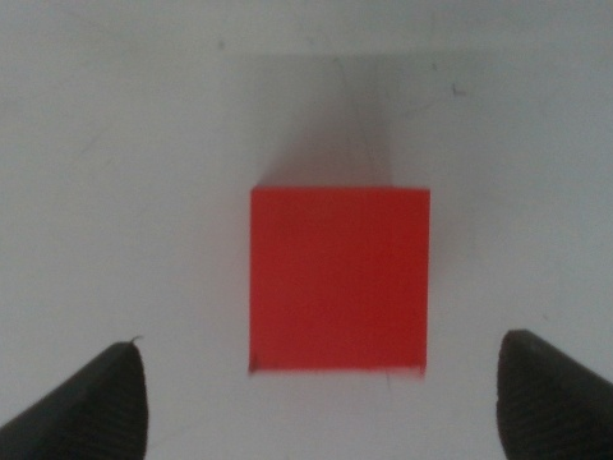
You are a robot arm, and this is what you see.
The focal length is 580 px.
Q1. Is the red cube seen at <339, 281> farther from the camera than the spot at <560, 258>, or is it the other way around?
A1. the spot at <560, 258>

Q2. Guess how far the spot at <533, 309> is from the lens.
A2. roughly 201 mm

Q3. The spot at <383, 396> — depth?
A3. roughly 204 mm

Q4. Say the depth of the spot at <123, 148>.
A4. roughly 191 mm

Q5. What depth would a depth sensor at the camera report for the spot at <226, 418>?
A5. roughly 205 mm

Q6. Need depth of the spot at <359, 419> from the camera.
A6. roughly 205 mm

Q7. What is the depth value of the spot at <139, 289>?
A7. roughly 198 mm

